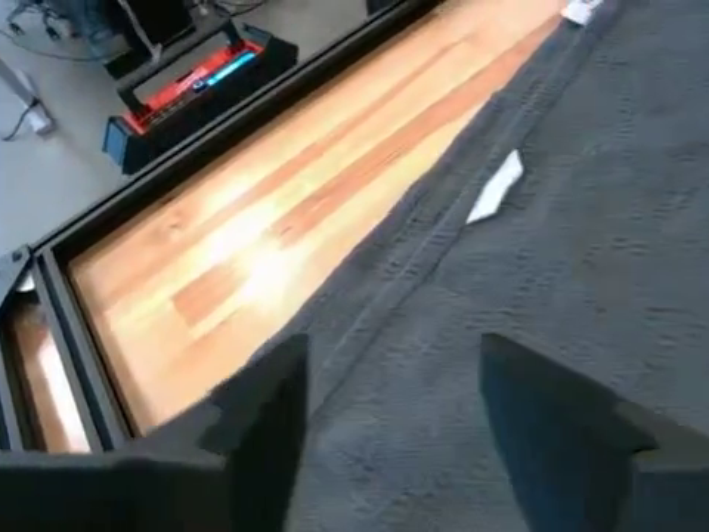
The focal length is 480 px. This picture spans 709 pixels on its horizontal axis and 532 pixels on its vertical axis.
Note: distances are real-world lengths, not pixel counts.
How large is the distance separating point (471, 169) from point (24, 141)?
8.683 feet

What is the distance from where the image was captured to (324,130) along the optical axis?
401 mm

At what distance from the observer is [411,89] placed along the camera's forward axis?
0.399 meters

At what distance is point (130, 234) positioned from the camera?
399 mm

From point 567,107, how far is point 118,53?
2.457 metres

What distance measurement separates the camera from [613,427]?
6.4 cm

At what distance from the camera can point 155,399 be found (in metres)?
0.299

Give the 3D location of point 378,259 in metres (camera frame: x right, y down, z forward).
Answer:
(0.016, -0.004, 0.311)

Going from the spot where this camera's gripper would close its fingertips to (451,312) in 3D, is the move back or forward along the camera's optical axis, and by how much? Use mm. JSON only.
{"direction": "forward", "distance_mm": 167}

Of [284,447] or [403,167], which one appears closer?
[284,447]

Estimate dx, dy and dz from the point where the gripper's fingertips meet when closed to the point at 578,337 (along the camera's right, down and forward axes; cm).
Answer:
(10.8, 1.7, 14.0)

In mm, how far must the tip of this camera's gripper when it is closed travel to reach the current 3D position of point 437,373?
158

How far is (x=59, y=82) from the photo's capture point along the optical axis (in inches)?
99.49

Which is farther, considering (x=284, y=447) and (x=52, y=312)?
(x=52, y=312)

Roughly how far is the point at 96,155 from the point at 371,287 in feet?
7.061

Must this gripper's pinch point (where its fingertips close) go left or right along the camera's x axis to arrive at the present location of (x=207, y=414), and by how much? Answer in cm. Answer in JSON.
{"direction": "left", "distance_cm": 3.0}

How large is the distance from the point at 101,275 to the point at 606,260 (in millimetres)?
363

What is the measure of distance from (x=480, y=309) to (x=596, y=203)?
10.0cm

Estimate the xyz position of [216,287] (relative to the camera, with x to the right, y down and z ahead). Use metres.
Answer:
(-0.098, 0.015, 0.339)

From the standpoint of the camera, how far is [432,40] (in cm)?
42.9

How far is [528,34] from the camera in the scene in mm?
397

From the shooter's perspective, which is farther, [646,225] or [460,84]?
[460,84]

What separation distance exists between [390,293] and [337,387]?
0.066 m

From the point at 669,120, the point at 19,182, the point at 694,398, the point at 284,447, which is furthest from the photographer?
the point at 19,182

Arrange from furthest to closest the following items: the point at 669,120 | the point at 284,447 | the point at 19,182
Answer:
the point at 19,182 → the point at 669,120 → the point at 284,447

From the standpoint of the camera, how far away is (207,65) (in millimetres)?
1265

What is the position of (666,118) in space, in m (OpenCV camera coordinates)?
(0.204, -0.096, 0.312)
